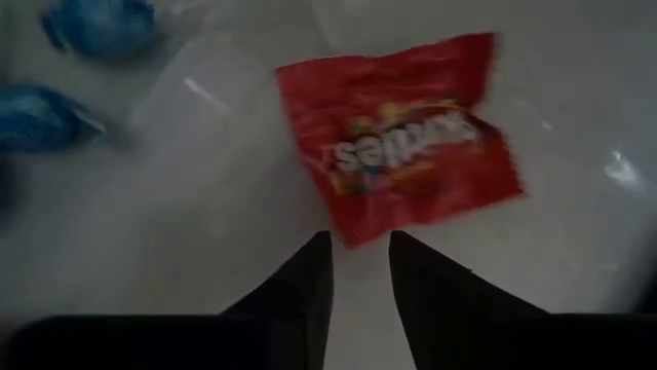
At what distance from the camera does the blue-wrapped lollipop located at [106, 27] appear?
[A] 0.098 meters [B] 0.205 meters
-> A
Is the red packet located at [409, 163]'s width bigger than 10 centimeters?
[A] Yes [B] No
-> B
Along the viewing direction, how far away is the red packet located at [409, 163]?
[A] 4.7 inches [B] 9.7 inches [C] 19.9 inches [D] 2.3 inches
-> A
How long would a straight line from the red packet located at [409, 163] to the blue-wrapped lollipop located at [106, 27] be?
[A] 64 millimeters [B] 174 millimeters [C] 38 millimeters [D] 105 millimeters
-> D
